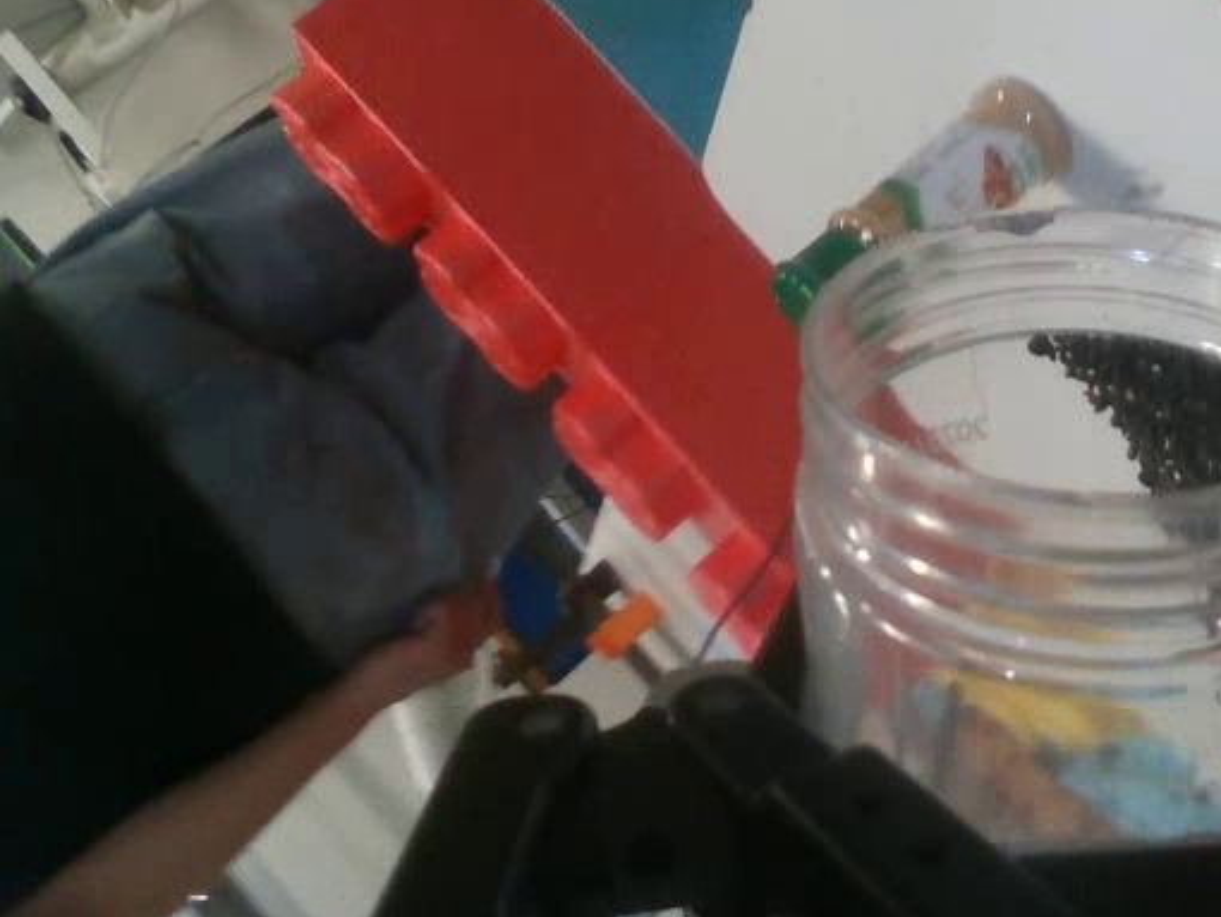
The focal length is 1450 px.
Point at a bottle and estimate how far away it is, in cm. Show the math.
Pixel: (1009, 147)
Edge pixels: (774, 280), (1058, 110)
Size in pixels = √((1058 − 774)² + (280 − 110)²) = 331 px
Actual size ≈ 10.4 cm
Depth = focal length × actual size / size in pixels = 1450 × 10.4 / 331 = 45.6 cm
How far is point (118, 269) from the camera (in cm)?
106.1
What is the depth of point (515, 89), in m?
1.001
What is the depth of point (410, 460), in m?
1.099
